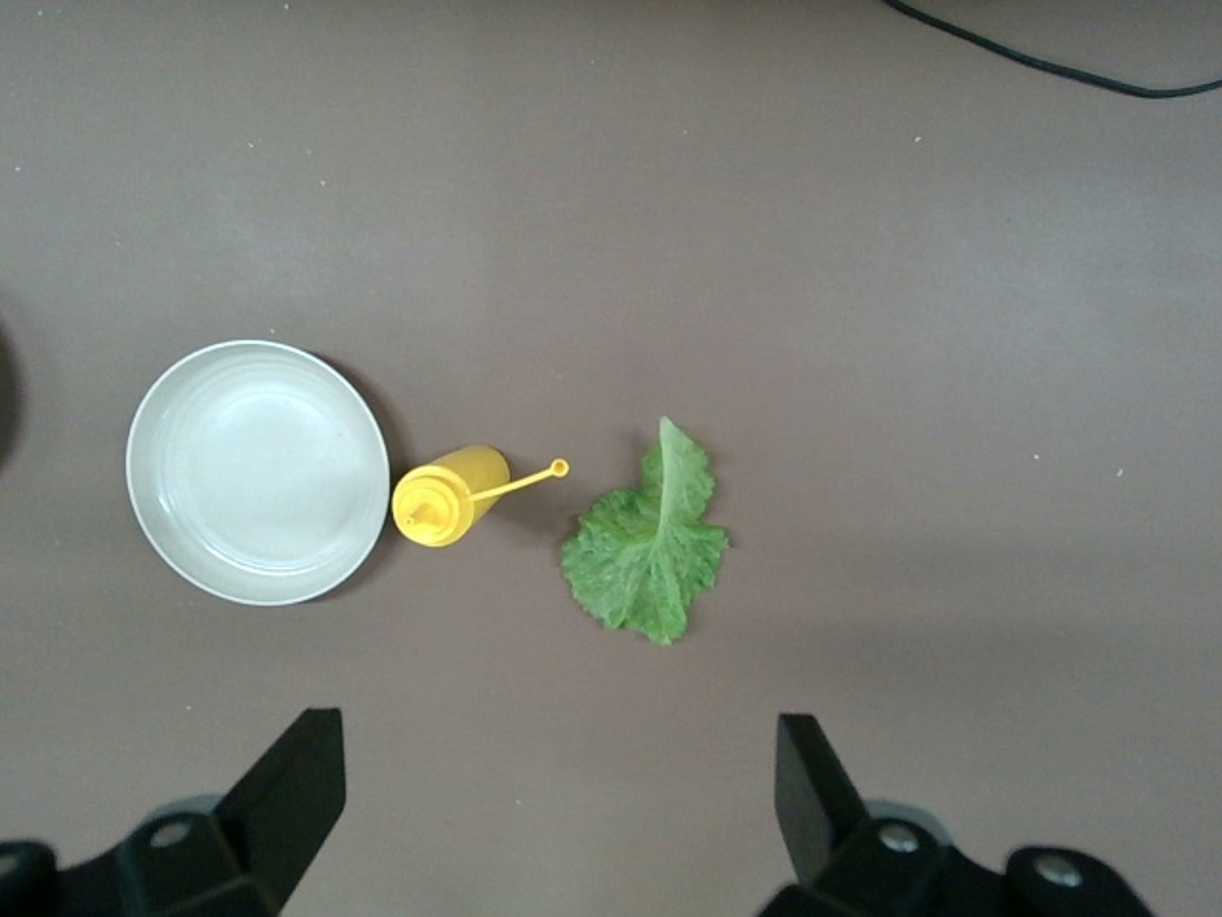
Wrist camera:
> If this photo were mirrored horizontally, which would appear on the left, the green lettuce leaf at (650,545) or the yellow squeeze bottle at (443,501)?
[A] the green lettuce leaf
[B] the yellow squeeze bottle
A
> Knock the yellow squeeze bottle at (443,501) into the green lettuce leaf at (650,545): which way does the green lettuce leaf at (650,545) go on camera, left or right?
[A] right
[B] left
A
